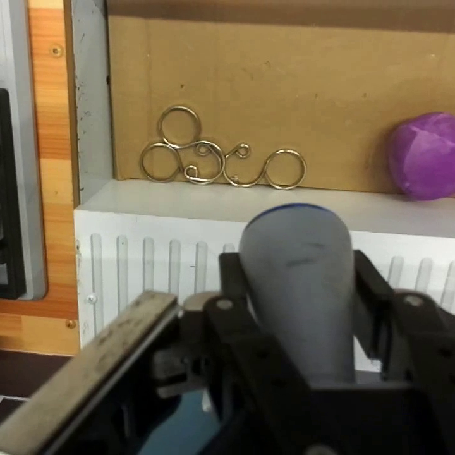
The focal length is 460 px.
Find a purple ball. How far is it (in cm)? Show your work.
Location: (433, 143)
Edges: (425, 114), (441, 197)
Apparent size = √((441 - 425)² + (197 - 114)²) = 85 px
Real size ≈ 6.2 cm
Distance = focal length · real size / apparent size = 460 · 6.2 / 85 = 33.6 cm
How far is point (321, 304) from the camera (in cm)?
13.4
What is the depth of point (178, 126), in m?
0.392
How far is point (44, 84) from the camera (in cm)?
29.2
